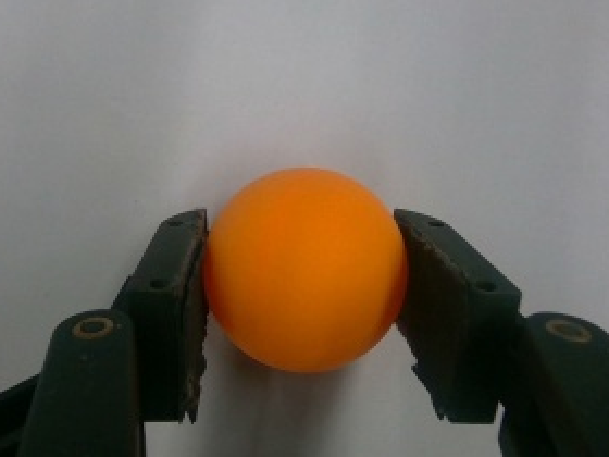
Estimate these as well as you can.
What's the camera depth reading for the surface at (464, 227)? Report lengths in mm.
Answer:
129 millimetres
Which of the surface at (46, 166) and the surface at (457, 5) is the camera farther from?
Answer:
The surface at (457, 5)
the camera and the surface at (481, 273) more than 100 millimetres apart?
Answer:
No
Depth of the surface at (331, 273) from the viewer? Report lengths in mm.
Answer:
71 millimetres
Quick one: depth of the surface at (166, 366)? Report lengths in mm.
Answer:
68 millimetres
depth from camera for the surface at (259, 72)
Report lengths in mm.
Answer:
124 millimetres
